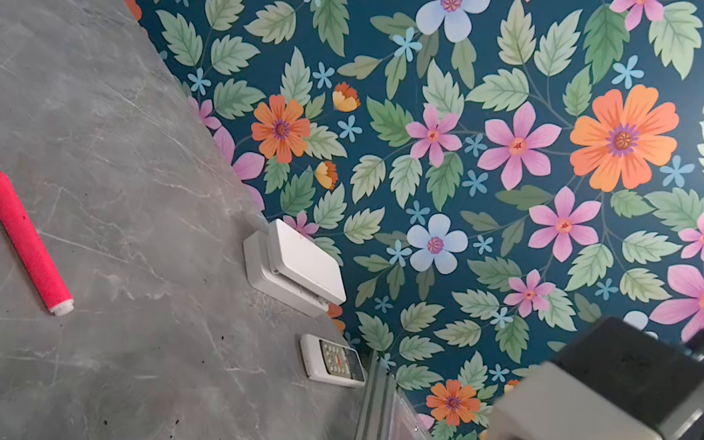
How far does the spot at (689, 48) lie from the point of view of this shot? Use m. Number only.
0.562
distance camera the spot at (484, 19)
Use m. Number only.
0.592
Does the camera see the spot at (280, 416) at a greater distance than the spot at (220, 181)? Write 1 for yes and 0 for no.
0
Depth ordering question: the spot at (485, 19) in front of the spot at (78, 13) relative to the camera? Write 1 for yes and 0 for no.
0
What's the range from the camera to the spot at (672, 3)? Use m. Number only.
0.555
